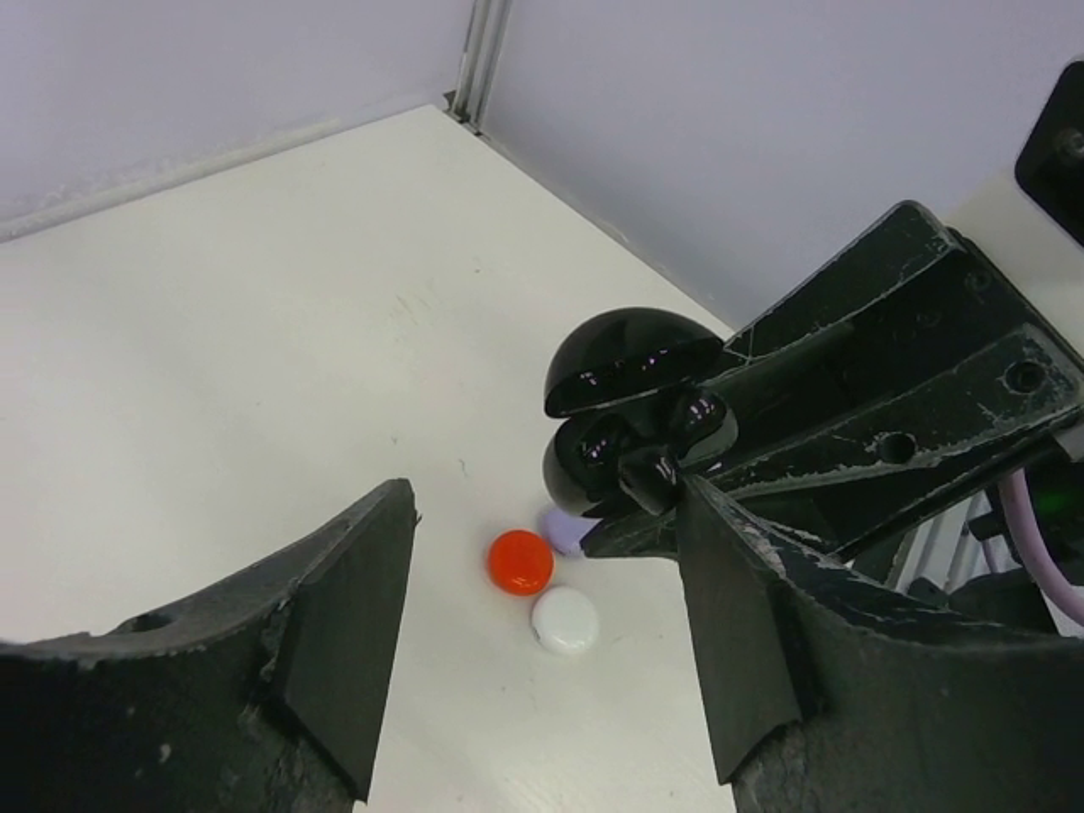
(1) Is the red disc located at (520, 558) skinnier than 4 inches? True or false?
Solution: true
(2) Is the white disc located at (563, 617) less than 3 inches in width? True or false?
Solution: true
